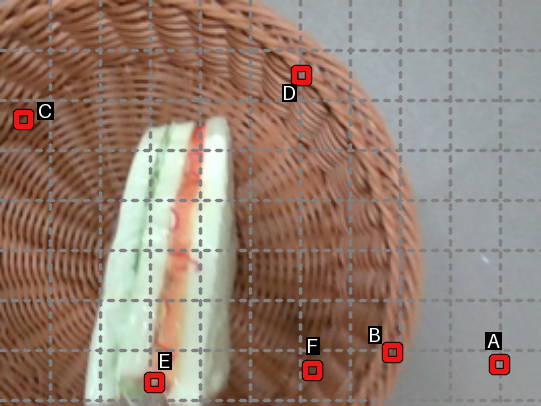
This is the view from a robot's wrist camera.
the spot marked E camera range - 22.7 centimetres
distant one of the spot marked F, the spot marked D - The spot marked F
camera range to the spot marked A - 35.1 centimetres
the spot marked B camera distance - 29.5 centimetres
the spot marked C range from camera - 33.8 centimetres
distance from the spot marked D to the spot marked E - 15.4 centimetres
